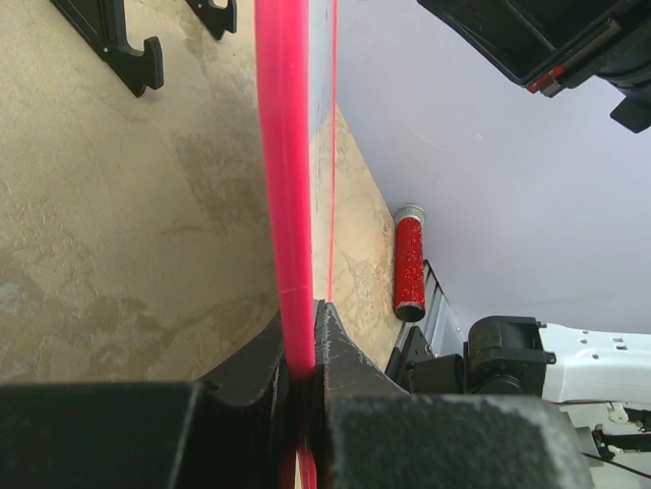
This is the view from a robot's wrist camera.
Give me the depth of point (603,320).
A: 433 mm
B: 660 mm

B

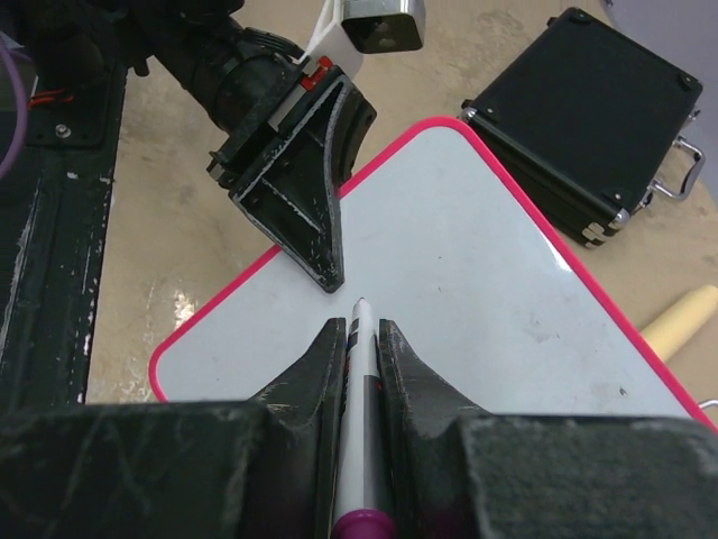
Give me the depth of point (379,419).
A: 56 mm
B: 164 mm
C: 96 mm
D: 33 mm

C

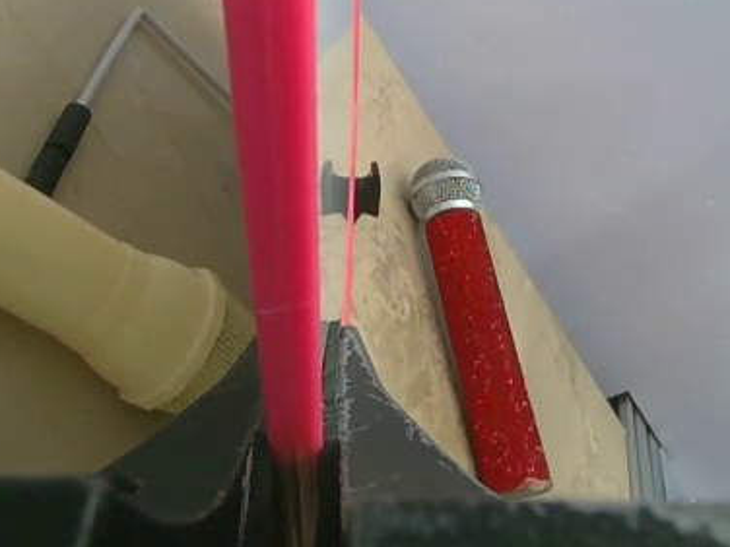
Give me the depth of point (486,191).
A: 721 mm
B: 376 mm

A

